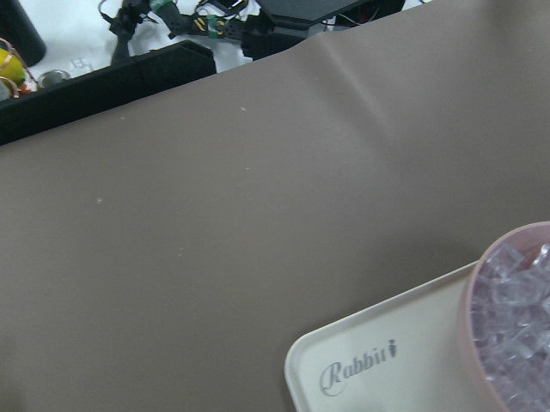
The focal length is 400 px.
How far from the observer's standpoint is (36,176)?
19.32 inches

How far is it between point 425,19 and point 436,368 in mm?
517

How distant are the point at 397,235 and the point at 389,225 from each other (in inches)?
0.59

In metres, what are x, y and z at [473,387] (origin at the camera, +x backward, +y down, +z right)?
(-0.393, 0.177, 0.195)

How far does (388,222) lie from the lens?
0.472 meters

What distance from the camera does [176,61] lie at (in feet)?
1.764

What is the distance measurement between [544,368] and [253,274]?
28.6 cm

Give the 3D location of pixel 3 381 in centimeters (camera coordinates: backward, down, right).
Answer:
(-38.7, 16.9, -26.6)

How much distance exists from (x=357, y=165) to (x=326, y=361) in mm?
240

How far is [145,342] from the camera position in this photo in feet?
1.333

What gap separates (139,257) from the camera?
447mm

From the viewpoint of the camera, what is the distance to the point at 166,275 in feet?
1.437

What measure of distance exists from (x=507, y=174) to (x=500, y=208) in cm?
5.2

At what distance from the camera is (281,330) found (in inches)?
16.30

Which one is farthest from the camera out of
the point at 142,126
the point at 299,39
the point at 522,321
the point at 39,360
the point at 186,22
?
the point at 186,22

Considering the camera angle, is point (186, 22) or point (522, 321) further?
point (186, 22)

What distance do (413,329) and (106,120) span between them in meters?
0.456

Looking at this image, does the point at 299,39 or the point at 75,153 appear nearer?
the point at 75,153

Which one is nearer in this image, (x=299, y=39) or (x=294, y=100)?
(x=294, y=100)

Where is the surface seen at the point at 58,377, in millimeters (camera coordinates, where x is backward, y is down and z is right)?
(-390, 166, -213)

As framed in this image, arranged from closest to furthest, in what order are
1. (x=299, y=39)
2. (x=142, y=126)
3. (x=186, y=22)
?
1. (x=142, y=126)
2. (x=299, y=39)
3. (x=186, y=22)

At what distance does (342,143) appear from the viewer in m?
0.520

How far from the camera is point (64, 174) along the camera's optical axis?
49.3 cm
